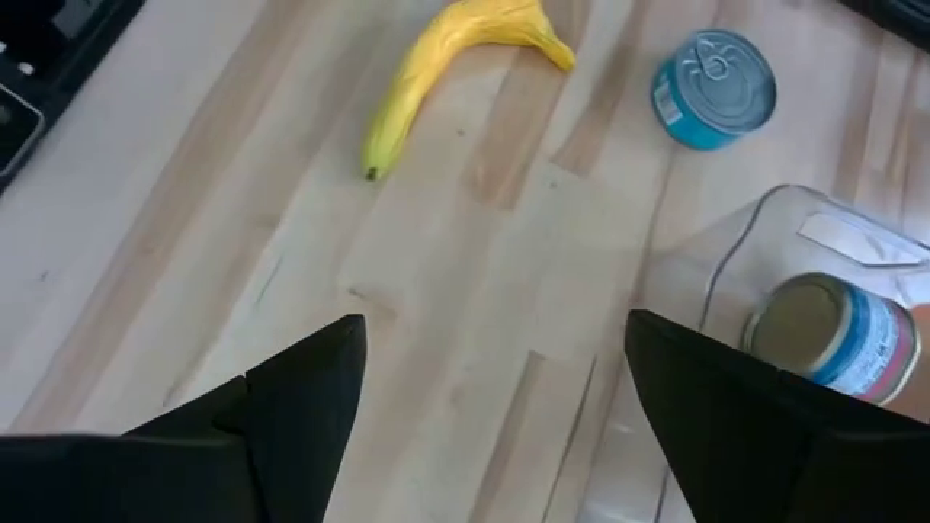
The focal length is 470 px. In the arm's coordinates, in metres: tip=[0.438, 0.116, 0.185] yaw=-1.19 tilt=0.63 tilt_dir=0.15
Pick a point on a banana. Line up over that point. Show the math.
Banana: at (509, 22)
Going straight down, the gripper lands at: (429, 365)
Offset right in the image ≈ 0.047 m
Offset up in the image ≈ 0.231 m
Image right, in the arm's axes = (cos(yaw), sin(yaw)) = (cos(-1.19), sin(-1.19)) = (0.372, -0.928)
Image up, in the arm's axes = (-sin(yaw), cos(yaw)) = (0.928, 0.372)
Move = offset right × image right + offset up × image up = 0.047 × (0.372, -0.928) + 0.231 × (0.928, 0.372) = (0.232, 0.042) m
New position = tip + move = (0.438, 0.116) + (0.232, 0.042) = (0.670, 0.158) m
Distance to move = √(0.232² + 0.042²) = 0.236 m
Lined up before the move (within 0.02 m)? 0.236 ≥ 0.02, so no
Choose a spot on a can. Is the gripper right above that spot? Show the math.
Can: at (715, 79)
Going straight down, the gripper lands at: (429, 365)
Offset right in the image ≈ 0.205 m
Offset up in the image ≈ 0.207 m
Image right, in the arm's axes = (cos(yaw), sin(yaw)) = (cos(-1.19), sin(-1.19)) = (0.372, -0.928)
Image up, in the arm's axes = (-sin(yaw), cos(yaw)) = (0.928, 0.372)
Move = offset right × image right + offset up × image up = 0.205 × (0.372, -0.928) + 0.207 × (0.928, 0.372) = (0.268, -0.113) m
New position = tip + move = (0.438, 0.116) + (0.268, -0.113) = (0.706, 0.003) m
Distance to move = √(0.268² + (-0.113)²) = 0.291 m
Lined up (within 0.02 m)? 0.291 ≥ 0.02, so no
